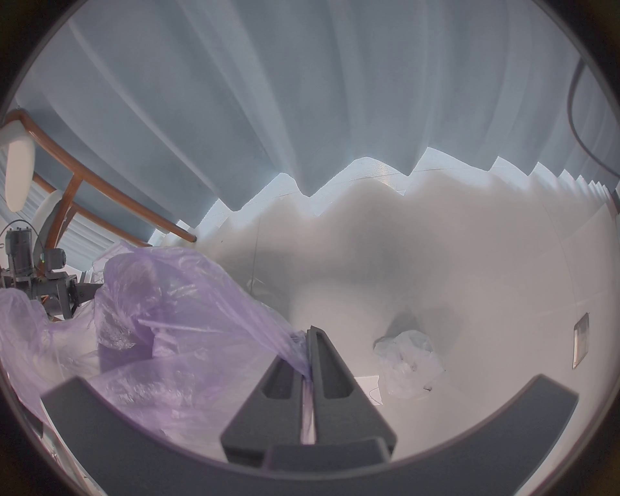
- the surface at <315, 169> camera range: 31 centimeters
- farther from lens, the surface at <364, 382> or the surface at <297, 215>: the surface at <297, 215>
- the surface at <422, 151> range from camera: 30 centimeters
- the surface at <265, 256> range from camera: 37 centimeters
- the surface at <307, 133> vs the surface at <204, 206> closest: the surface at <307, 133>
